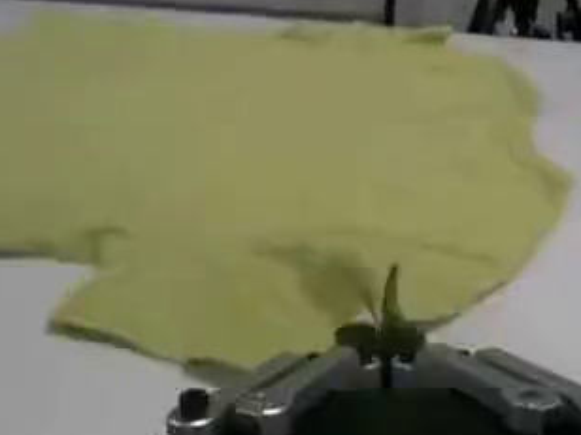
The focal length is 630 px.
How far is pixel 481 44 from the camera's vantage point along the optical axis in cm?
63.9

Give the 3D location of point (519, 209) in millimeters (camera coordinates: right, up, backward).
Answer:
(133, 4, -349)

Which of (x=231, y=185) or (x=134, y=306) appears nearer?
(x=134, y=306)

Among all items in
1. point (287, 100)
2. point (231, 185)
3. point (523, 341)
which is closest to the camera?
point (523, 341)

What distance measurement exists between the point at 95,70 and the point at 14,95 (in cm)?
7.5

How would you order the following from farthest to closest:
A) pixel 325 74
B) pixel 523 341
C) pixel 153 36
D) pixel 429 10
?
pixel 429 10, pixel 153 36, pixel 325 74, pixel 523 341

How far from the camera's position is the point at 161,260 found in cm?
31.0

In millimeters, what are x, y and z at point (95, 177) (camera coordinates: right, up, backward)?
(-114, 24, -385)

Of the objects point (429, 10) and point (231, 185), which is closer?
point (231, 185)

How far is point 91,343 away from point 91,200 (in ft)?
0.385

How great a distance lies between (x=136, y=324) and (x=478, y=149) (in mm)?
260

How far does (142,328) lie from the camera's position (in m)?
0.269

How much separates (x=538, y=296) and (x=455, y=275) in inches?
1.57

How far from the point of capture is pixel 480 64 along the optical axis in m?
0.576

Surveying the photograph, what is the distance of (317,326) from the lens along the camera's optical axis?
266 mm

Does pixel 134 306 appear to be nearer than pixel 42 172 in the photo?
Yes

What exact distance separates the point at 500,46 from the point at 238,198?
40.4 cm

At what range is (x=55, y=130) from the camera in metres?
0.448

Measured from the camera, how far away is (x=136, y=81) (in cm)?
53.5

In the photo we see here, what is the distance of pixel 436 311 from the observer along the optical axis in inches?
10.74

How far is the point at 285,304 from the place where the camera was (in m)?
0.279

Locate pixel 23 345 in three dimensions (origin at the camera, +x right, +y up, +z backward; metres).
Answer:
(-0.106, -0.051, -0.266)

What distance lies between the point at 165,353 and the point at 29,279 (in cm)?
8.9
